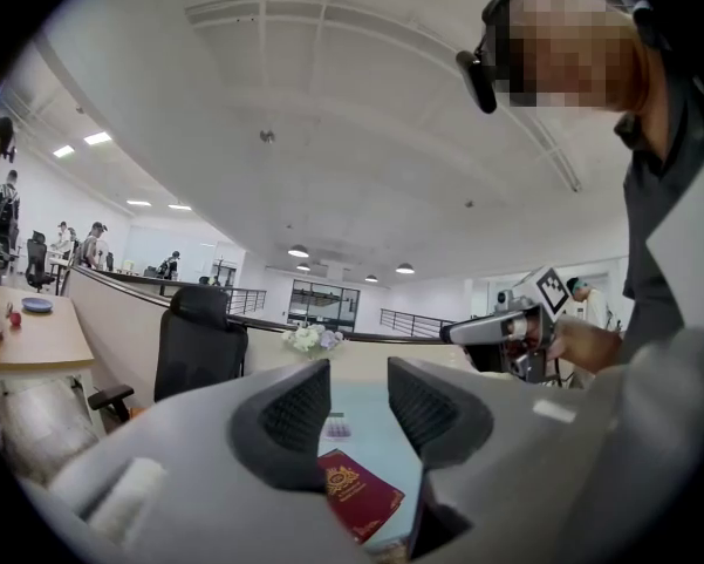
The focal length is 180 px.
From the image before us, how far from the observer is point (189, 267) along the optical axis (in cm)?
393.2

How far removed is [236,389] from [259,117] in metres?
3.02

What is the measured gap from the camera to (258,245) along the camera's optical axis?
4.93 meters

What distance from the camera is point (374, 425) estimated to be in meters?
0.57

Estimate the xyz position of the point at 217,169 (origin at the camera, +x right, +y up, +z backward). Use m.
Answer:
(-2.054, 1.685, -1.971)

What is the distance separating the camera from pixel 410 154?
216.8 centimetres

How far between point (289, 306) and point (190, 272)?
12.808 ft

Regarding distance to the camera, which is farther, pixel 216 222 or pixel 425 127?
pixel 216 222

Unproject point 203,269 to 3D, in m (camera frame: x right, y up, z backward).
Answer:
(-4.239, 0.317, -4.119)

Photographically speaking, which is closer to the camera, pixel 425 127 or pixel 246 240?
pixel 425 127

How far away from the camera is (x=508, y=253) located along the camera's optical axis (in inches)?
111.75

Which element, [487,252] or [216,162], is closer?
[216,162]

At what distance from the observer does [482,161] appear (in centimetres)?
194.5

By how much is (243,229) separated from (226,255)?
56.63 inches

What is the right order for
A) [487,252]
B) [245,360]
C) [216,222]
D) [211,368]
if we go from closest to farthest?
[211,368], [245,360], [216,222], [487,252]

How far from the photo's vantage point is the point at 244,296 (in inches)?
197.17

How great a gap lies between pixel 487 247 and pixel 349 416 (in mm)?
4326

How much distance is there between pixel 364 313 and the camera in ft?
24.50

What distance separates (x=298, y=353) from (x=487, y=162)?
3360mm

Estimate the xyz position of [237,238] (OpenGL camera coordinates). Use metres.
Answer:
(-2.791, 1.029, -3.744)

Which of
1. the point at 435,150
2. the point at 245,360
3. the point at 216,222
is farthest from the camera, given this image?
the point at 216,222

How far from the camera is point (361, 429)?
53.6 centimetres

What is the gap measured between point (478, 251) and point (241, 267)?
20.719ft
